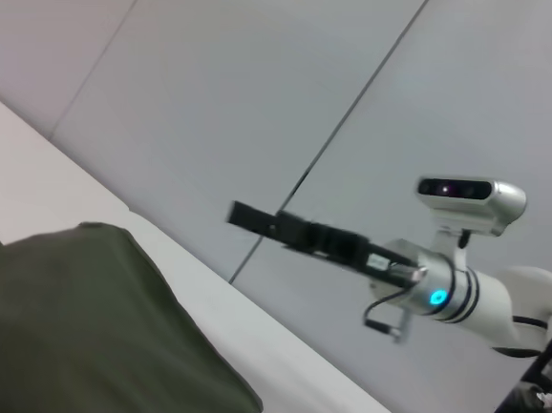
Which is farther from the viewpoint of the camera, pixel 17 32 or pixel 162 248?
pixel 17 32

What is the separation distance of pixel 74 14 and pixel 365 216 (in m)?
0.565

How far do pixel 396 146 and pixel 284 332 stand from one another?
0.303m

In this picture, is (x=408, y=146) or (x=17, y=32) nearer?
(x=408, y=146)

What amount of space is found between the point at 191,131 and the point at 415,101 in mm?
333

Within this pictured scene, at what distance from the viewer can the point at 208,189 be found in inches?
34.60

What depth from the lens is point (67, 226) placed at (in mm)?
652

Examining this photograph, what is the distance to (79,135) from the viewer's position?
935 millimetres

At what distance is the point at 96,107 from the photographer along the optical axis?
92.9cm

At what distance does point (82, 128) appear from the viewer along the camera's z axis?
0.934 metres

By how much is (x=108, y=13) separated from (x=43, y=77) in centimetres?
15.0

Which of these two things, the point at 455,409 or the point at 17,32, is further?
the point at 17,32

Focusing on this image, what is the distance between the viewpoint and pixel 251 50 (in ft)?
2.854

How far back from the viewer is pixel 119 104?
919 mm

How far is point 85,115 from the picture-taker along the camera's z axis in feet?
3.063

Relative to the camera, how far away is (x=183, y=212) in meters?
0.887

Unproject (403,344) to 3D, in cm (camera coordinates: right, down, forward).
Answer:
(17.5, 19.0, 80.0)

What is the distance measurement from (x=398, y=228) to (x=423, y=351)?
6.72 inches

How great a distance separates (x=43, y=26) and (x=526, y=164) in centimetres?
76.6

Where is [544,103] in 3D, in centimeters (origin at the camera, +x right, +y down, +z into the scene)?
(35.1, -13.5, 77.1)

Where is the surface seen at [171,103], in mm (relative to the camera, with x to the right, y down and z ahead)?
(-161, -159, 899)
